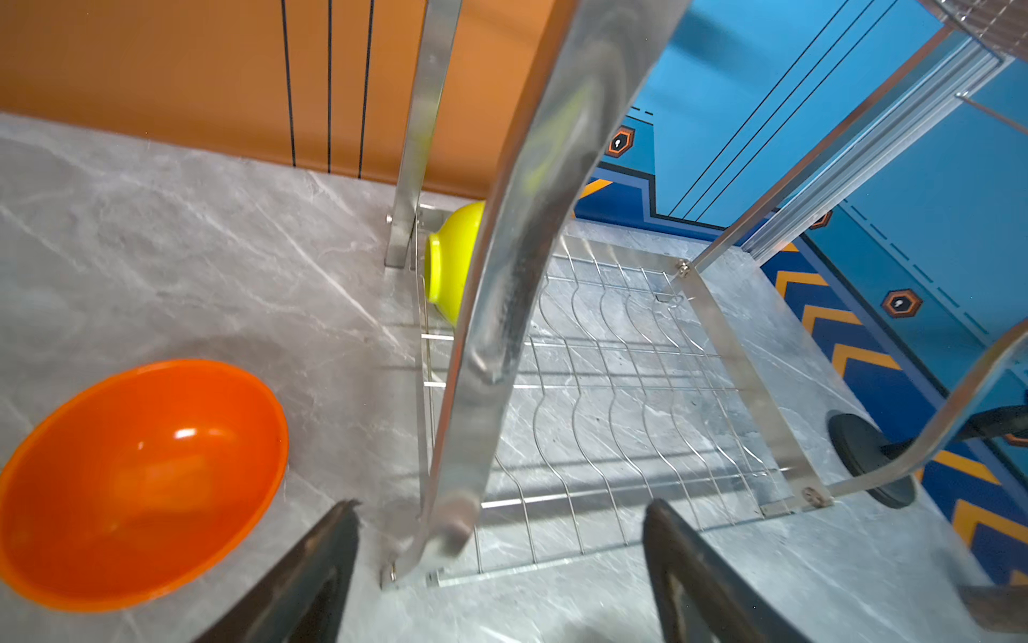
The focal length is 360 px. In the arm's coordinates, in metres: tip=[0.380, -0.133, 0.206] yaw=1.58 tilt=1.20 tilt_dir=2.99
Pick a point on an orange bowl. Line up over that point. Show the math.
Orange bowl: pixel (140, 478)
Where the gripper would land: (449, 553)
Gap right in the image: about -0.149 m
Gap up in the image: about 0.040 m
Image right, in the arm's axes = (cos(yaw), sin(yaw)) = (cos(1.58), sin(1.58)) = (-0.009, 1.000)
Image up, in the arm's axes = (-sin(yaw), cos(yaw)) = (-1.000, -0.009)
Move = gap right * image right + gap up * image up = -0.149 * (-0.009, 1.000) + 0.040 * (-1.000, -0.009) = (-0.039, -0.149) m
New position = tip + move = (0.380, -0.133) + (-0.039, -0.149) = (0.341, -0.282) m
Length of the move = sqrt((-0.039)^2 + (-0.149)^2) = 0.154 m
Already lined up (within 0.02 m)? 0.154 >= 0.02, so no
